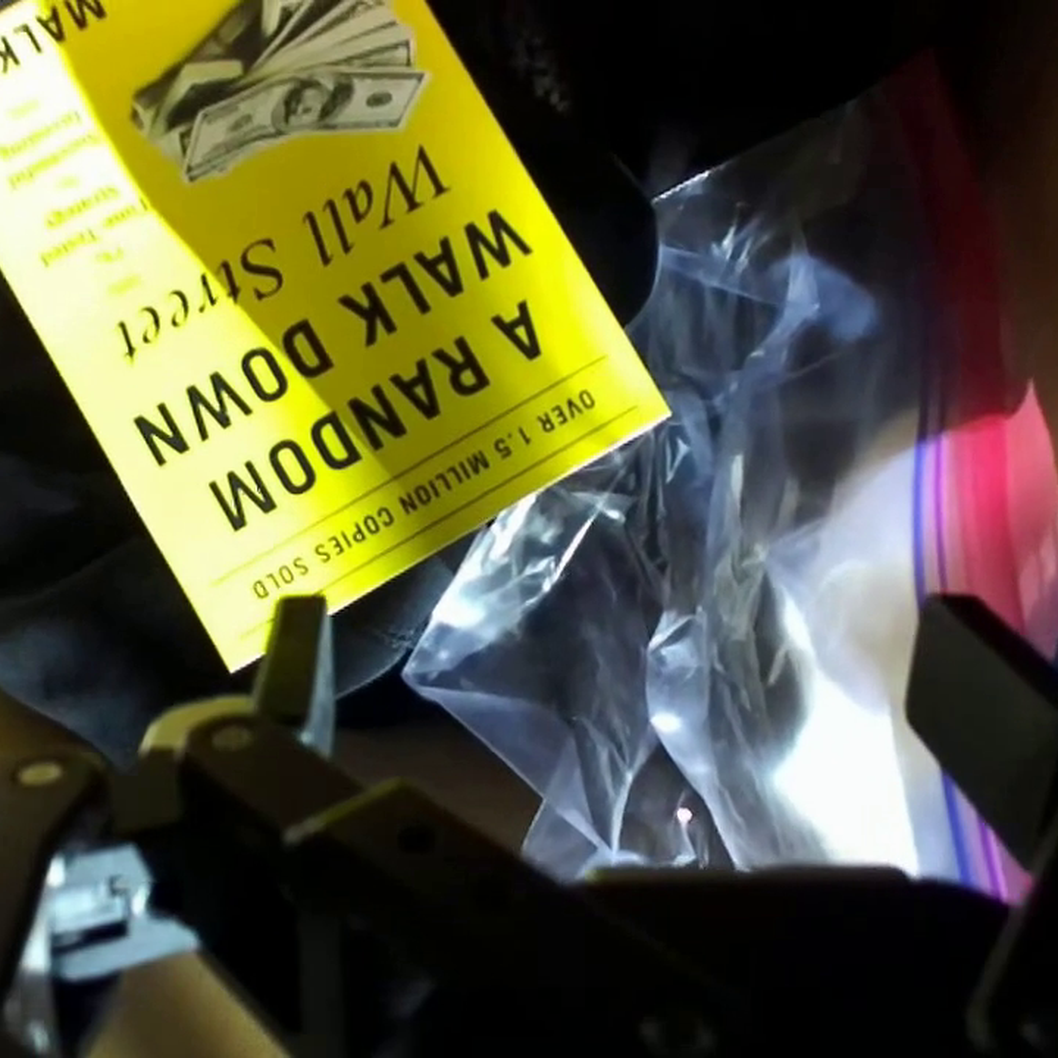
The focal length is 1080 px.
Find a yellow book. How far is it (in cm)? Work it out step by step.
Position in the image: (325, 325)
Edge pixels: (46, 343), (478, 94)
Span in the image = √((478 − 46)² + (343 − 94)²) = 499 px
Real span ≈ 13.7 cm
Depth = focal length × real span ÷ span in the image = 1080 × 13.7 ÷ 499 = 29.7 cm
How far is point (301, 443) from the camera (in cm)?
29.5
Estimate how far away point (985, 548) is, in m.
0.27
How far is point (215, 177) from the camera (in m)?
0.30
